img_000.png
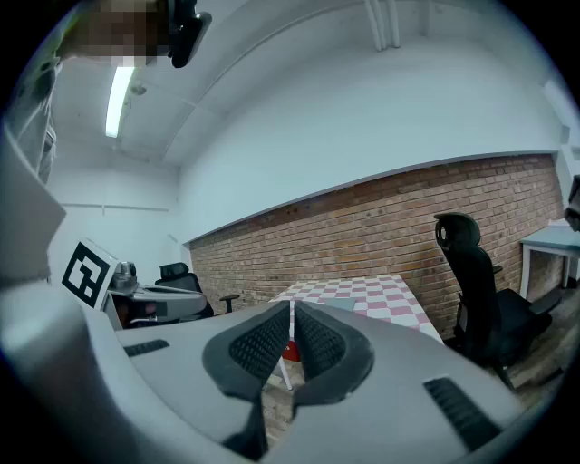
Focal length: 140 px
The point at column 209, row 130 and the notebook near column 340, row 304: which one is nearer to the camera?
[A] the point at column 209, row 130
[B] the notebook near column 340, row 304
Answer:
B
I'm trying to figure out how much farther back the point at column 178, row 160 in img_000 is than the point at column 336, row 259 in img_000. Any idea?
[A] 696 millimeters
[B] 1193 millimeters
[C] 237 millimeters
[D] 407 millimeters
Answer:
B
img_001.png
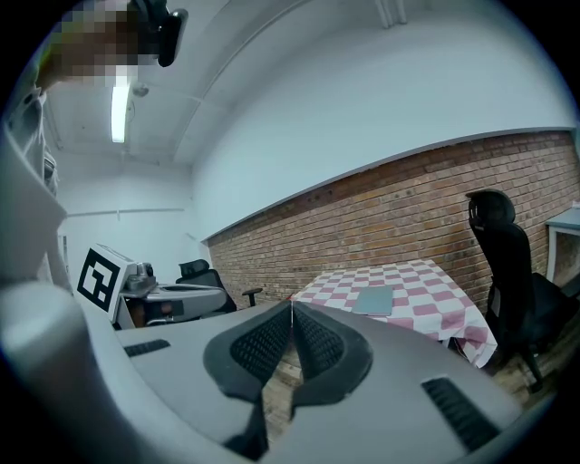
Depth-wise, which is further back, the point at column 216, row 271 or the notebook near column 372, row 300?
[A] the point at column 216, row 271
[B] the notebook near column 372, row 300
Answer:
A
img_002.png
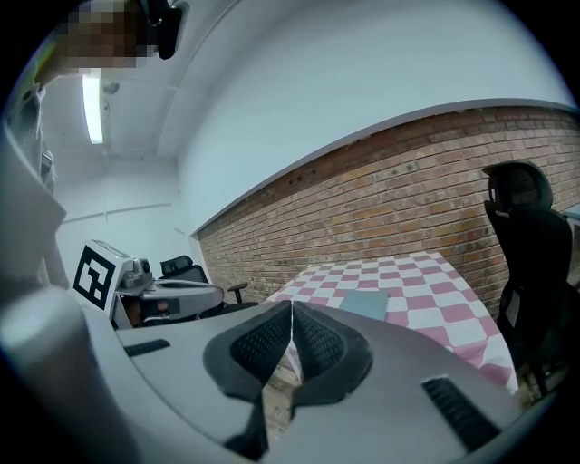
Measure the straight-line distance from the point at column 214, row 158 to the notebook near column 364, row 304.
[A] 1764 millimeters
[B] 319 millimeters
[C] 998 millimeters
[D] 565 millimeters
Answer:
A
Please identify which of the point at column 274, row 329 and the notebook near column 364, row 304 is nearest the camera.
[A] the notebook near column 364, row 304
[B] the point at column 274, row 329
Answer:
B
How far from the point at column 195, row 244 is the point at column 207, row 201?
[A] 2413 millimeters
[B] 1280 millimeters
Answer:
B
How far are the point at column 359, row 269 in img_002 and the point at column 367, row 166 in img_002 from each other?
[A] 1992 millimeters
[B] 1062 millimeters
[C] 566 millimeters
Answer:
C
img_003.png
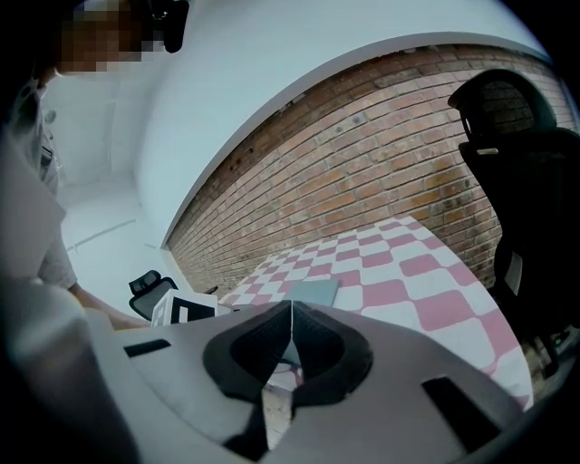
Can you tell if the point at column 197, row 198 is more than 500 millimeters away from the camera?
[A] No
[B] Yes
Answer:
B
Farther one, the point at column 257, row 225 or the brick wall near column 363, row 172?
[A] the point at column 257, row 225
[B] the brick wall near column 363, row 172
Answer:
A
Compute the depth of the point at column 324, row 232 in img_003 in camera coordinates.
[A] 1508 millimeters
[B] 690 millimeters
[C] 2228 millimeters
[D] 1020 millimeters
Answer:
B
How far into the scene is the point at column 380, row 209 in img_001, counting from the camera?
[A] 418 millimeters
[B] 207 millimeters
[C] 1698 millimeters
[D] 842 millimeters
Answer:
D
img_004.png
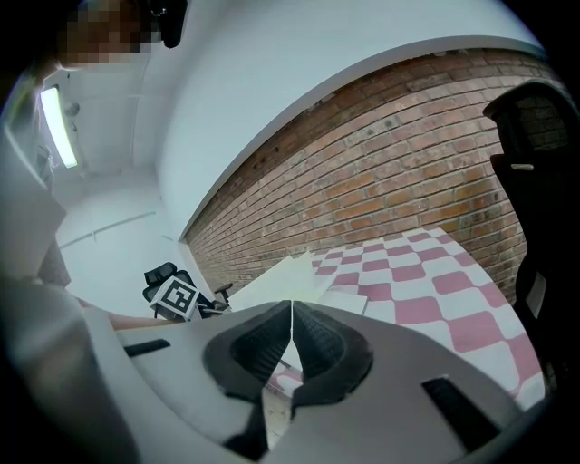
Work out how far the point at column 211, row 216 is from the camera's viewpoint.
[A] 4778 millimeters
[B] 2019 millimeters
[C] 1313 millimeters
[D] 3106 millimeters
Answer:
C
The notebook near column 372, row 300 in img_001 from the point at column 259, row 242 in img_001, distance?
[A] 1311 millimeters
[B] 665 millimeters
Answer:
A
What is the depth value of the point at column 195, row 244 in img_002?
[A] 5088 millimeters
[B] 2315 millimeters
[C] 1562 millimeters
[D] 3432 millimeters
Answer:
B
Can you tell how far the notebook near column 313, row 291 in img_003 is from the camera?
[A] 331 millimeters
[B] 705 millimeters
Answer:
A
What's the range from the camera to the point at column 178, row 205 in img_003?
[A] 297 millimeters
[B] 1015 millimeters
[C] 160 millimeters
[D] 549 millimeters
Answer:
B
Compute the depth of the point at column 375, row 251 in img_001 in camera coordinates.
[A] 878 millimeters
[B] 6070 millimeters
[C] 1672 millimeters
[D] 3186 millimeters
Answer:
A
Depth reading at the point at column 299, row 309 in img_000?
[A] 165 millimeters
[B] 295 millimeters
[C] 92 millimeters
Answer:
C
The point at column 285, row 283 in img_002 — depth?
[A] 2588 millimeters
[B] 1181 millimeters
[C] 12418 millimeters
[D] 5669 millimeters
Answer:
B
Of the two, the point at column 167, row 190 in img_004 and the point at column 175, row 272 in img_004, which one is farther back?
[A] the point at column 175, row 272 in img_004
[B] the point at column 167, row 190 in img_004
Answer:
B
